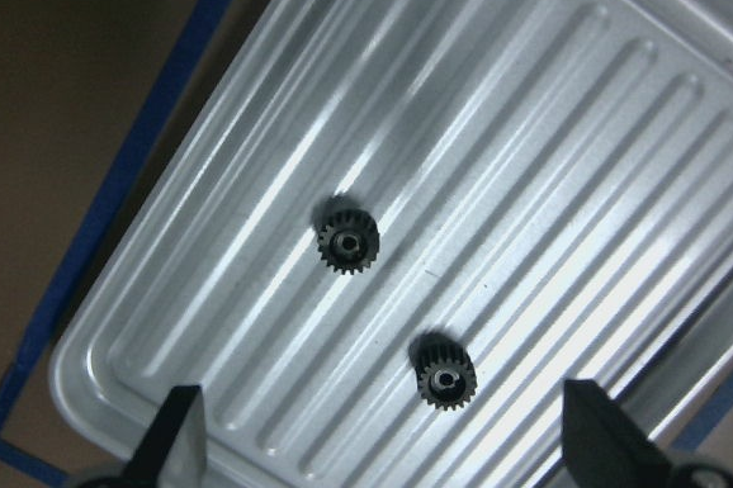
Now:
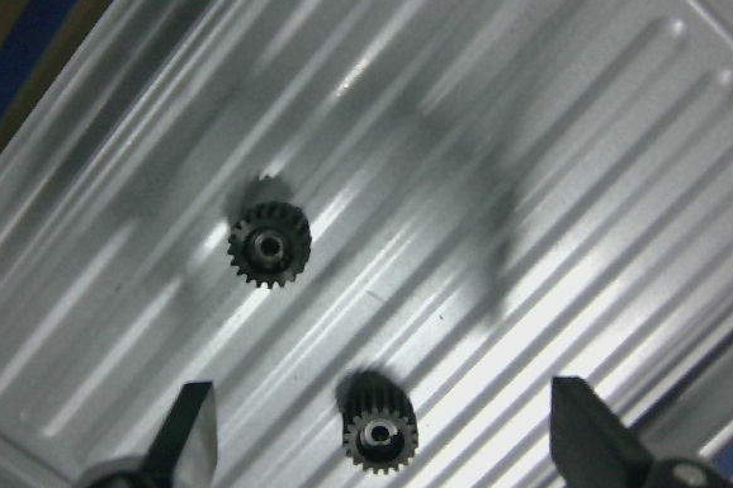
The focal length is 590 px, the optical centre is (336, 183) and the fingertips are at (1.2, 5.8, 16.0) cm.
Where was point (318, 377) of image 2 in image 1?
[394, 340]
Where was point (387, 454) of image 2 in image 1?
[453, 394]
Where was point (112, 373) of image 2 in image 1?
[237, 349]
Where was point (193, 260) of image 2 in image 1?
[291, 258]
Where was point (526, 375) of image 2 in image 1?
[559, 326]
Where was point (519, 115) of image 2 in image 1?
[531, 125]
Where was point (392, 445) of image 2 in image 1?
[456, 387]
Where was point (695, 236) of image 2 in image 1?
[684, 203]
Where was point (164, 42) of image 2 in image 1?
[257, 101]
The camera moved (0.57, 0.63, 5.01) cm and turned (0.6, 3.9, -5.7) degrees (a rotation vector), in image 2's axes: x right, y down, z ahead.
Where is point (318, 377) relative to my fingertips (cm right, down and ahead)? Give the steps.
In image 1: (394, 340)
Lens distortion: small
Without the rotation = (394, 340) rotated by (-0.6, -3.9, 5.7) degrees = (338, 349)
Parallax in y = 349 - 377 = -28 px
Pixels from centre = 349 - 183 = 166 px
Depth = (focal length × move down - pixels from centre × move ahead) / parallax = (590 × 0.63 - 166 × 5.01) / (-28) = (371.7 - 831.66) / (-28) = -459.96 / (-28) = 16.4 cm
Right of the camera = (x - centre x) × depth / focal length = (318 - 336) × 16.4 / 590 = -0.5 cm
Down from the camera = (y - centre y) × depth / focal length = (377 - 183) × 16.4 / 590 = 5.4 cm
Offset = (right, down, depth) - fingertips = (-0.5, 5.4, 16.4) - (1.2, 5.8, 16.0) = (-1.7, -0.4, 0.4) cm
Between the fingers? yes
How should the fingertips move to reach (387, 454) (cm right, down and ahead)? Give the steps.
In image 1: (453, 394)
Lens distortion: small
Without the rotation = (453, 394) rotated by (-0.6, -3.9, 5.7) degrees = (391, 407)
Parallax in y = 407 - 454 = -47 px
Pixels from centre = 407 - 183 = 224 px
Depth = (focal length × move down - pixels from centre × move ahead) / parallax = (590 × 0.63 - 224 × 5.01) / (-47) = (371.7 - 1122.24) / (-47) = -750.54 / (-47) = 16.0 cm
Right of the camera = (x - centre x) × depth / focal length = (387 - 336) × 16.0 / 590 = 1.4 cm
Down from the camera = (y - centre y) × depth / focal length = (454 - 183) × 16.0 / 590 = 7.3 cm
Offset = (right, down, depth) - fingertips = (1.4, 7.3, 16.0) - (1.2, 5.8, 16.0) = (0.2, 1.5, 0.0) cm
Between the fingers? maybe
